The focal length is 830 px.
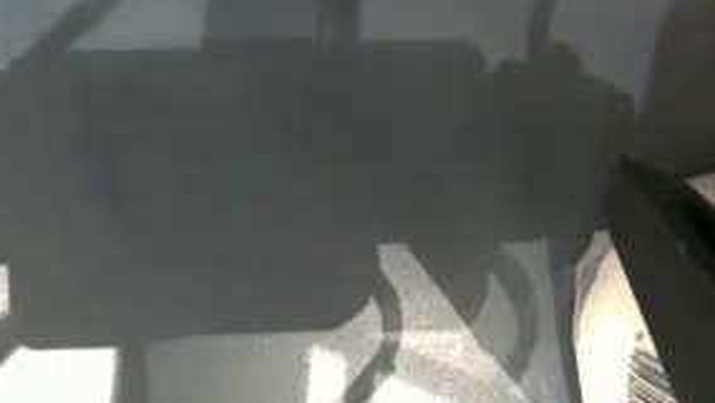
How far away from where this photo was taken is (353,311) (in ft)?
0.55

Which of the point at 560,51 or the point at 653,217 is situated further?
the point at 560,51

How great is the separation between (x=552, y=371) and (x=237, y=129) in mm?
83

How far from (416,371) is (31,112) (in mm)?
93

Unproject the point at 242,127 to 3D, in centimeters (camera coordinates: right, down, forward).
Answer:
(-2.2, -1.4, 15.9)

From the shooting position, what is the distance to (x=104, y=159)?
15.4 cm

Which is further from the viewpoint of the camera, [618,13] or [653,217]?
[618,13]

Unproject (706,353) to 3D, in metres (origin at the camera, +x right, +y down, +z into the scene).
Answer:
(0.042, 0.019, 0.109)

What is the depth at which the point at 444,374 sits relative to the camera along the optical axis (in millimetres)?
176

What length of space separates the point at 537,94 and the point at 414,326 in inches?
2.05

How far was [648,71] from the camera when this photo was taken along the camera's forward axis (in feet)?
0.57

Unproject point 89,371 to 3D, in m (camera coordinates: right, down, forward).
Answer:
(-0.053, 0.033, 0.157)

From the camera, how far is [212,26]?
0.512ft

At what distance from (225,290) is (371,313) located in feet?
0.10

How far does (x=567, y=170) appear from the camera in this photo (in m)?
0.17

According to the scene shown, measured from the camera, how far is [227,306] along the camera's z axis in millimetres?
162

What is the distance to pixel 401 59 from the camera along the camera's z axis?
0.539 ft

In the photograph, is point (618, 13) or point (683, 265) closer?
point (683, 265)

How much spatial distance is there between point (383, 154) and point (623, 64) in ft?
0.17

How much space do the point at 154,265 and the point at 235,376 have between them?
2.8 cm

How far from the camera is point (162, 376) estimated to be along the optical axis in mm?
160
